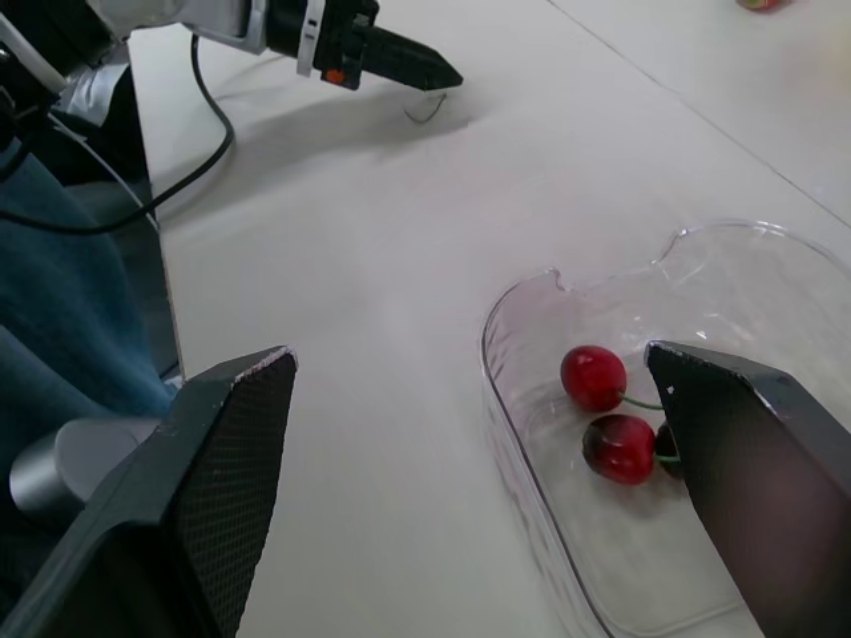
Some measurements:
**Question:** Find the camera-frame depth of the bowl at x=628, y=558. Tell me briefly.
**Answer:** It's about 21.5 cm away.

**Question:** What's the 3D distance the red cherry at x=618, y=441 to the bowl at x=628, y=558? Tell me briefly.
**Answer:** The distance is about 4.8 cm.

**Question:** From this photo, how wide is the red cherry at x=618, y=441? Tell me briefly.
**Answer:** I'd put it at 3.0 cm.

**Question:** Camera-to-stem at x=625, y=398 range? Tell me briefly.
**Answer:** Roughly 25.1 cm.

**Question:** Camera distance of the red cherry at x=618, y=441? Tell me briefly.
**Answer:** Approximately 22.5 cm.

